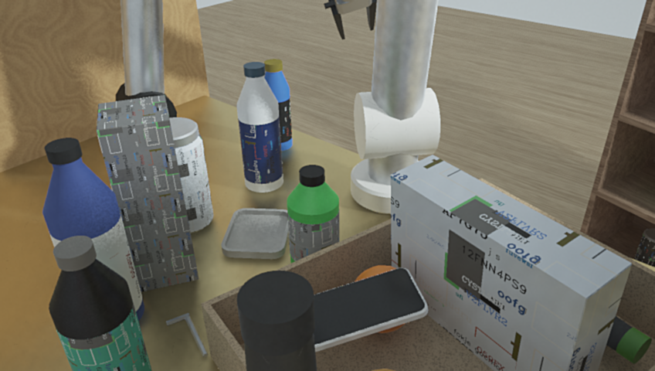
closer to camera: the bottle at [259, 131] or pixel [233, 150]?
=> The bottle at [259, 131].
What's the range from the camera to the box at [147, 189]?
=> 58.6 centimeters.
In terms of distance from the camera, does pixel [209, 131] exceed the hex key at [192, 330]?
=> Yes.
What's the range from the camera to pixel [307, 356]?
=> 21.8 centimeters.
In terms of distance to the camera, which is greater: pixel [120, 73] or pixel [607, 158]?
=> Pixel [607, 158].
which of pixel [115, 171] and pixel [621, 110] does the camera see from farther away
=> Pixel [621, 110].
